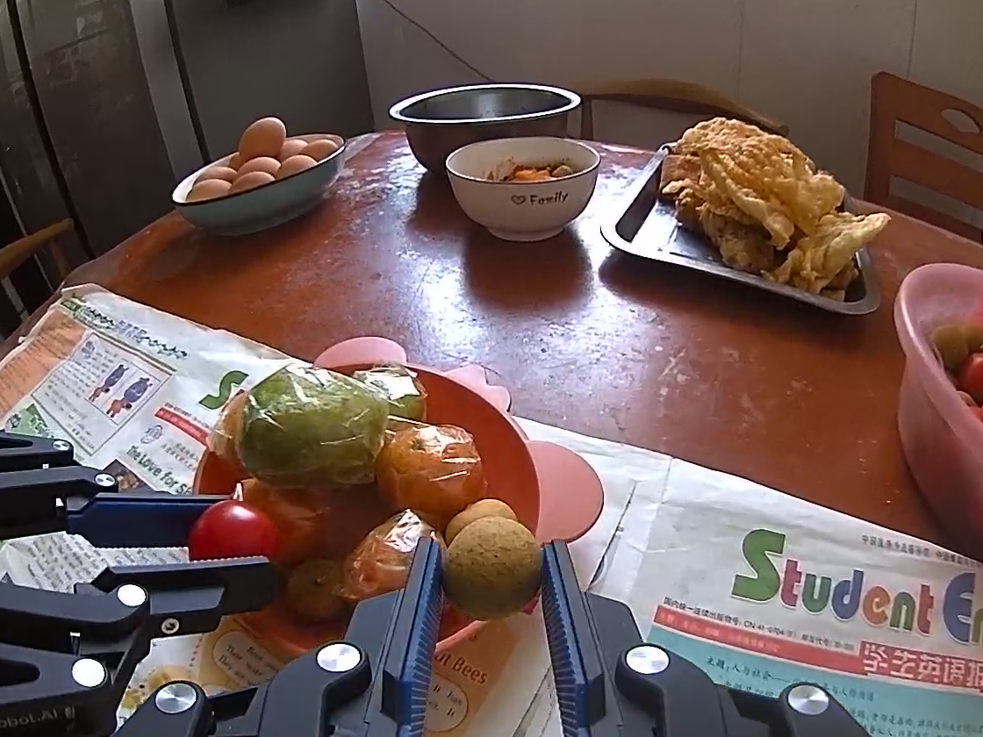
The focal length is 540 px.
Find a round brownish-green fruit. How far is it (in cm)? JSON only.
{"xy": [493, 566], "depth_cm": 11.2}
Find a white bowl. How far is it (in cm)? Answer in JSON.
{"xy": [524, 197], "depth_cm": 33.4}
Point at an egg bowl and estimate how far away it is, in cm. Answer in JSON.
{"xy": [261, 206], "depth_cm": 41.6}
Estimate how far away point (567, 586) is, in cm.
10.1
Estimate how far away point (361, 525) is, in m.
0.198
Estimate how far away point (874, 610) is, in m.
0.162
